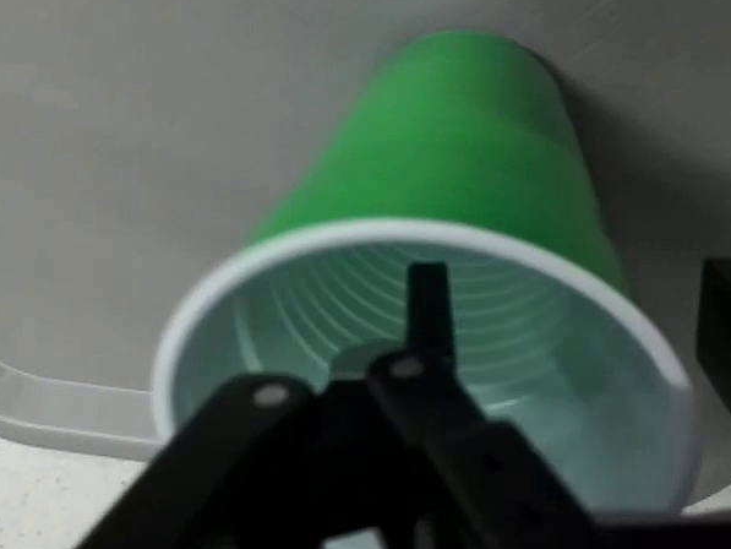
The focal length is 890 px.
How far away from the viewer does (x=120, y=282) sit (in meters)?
0.305

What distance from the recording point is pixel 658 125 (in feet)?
0.788

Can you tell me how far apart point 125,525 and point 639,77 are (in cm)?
18.6

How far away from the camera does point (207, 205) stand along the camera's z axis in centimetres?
28.1

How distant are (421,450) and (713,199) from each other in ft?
0.595

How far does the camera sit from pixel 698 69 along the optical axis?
0.753ft

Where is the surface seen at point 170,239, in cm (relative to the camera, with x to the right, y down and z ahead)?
(-6.2, -1.1, 29.1)

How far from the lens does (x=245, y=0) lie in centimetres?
23.8

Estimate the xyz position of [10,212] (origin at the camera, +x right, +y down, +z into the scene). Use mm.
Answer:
(-114, -20, 295)

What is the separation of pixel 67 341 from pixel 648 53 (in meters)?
0.220

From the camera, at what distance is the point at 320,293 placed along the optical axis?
0.683 feet

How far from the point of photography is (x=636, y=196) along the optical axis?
255 mm

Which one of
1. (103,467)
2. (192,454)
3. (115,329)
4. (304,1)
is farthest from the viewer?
(103,467)

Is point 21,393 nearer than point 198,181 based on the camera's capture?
No

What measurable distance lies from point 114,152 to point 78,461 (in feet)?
0.490

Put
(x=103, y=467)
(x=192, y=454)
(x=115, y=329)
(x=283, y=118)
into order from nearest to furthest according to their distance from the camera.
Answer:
(x=192, y=454) < (x=283, y=118) < (x=115, y=329) < (x=103, y=467)

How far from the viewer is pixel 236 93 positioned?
255 mm

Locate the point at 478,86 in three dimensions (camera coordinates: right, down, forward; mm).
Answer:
(24, -40, 189)

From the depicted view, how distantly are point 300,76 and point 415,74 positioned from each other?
0.054 metres

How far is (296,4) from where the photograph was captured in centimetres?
23.6

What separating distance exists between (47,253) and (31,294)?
20 mm

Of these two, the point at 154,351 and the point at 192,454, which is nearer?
the point at 192,454

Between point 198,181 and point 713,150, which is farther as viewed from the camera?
point 198,181
